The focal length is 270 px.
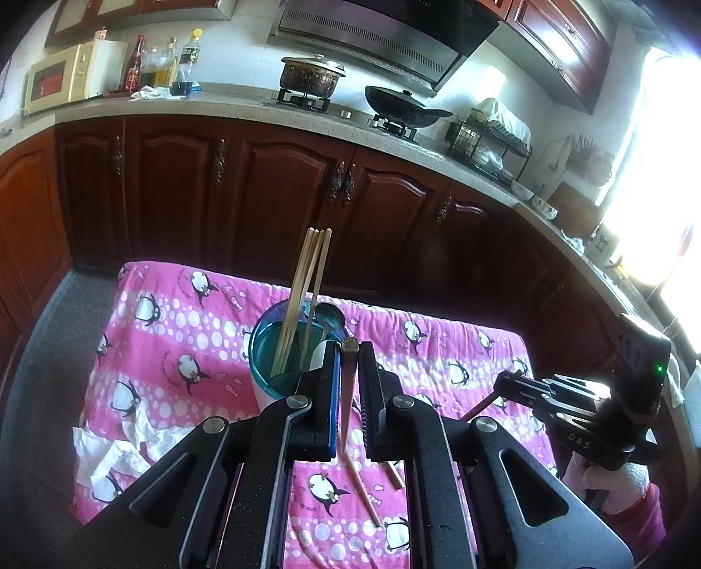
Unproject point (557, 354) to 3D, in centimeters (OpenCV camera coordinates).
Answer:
(79.6, 25.6, 76.4)

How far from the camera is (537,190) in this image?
1.392 meters

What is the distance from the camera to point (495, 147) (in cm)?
128.2

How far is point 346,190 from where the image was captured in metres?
0.893

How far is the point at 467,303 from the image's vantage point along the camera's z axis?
129.4 centimetres

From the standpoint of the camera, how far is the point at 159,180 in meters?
0.706

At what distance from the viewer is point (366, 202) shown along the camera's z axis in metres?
0.941

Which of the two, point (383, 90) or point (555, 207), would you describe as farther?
point (555, 207)

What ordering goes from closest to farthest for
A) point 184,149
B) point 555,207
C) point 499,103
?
point 184,149 < point 499,103 < point 555,207

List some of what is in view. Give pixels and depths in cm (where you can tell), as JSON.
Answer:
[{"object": "microwave", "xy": [61, 77]}, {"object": "wok", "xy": [402, 107], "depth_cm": 85.3}, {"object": "wooden chopstick", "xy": [348, 406]}, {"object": "pot", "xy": [310, 77], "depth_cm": 72.8}, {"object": "pink penguin cloth", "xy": [174, 332], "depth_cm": 34.4}, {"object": "metal spoon", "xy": [330, 316], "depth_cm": 30.3}]

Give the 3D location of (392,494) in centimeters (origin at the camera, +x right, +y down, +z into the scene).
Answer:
(6.2, 28.6, 28.5)

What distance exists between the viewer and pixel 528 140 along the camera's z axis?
1159 millimetres

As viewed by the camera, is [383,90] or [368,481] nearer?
[368,481]

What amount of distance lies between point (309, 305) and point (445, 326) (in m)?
0.315

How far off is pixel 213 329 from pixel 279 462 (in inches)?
14.83

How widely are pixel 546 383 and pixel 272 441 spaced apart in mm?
245

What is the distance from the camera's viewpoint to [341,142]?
0.773 metres

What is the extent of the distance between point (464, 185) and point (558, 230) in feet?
1.767
